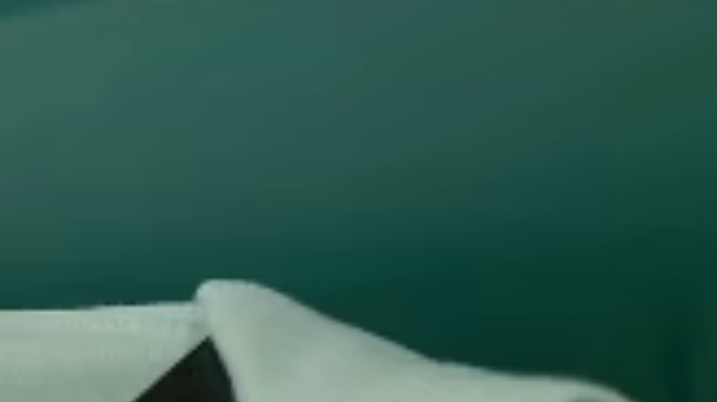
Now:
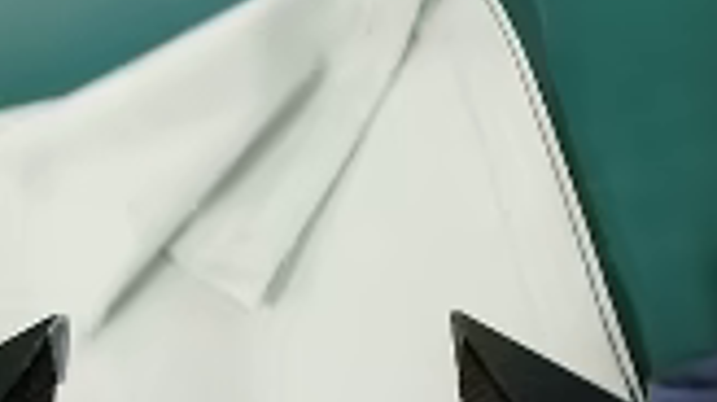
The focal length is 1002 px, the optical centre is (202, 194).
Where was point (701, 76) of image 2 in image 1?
out of view
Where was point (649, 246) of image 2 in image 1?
out of view
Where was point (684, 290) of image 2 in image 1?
out of view
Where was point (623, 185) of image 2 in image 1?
out of view
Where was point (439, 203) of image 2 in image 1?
out of view
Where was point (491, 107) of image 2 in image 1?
out of view
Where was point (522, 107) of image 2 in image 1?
out of view
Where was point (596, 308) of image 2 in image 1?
out of view
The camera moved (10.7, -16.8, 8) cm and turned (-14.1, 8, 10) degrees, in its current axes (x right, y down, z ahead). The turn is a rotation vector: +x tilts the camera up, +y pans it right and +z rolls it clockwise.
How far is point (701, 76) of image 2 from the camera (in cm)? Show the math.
In image 1: out of view, so can't triangulate
Depth by eye: about 32.4 cm
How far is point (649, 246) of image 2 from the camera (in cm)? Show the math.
In image 1: out of view, so can't triangulate
Depth by eye: about 32.2 cm
